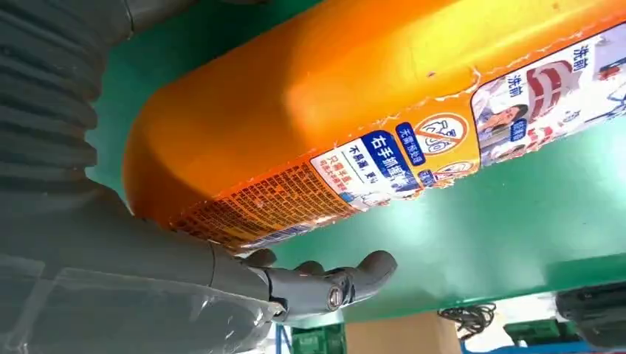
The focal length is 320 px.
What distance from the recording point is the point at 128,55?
12.6 cm

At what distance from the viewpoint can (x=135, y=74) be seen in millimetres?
133

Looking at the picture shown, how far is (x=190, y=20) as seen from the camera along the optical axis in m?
0.12

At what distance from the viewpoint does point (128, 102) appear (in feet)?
0.47

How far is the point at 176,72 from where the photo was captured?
133 mm

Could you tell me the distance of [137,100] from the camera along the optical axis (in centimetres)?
14.4
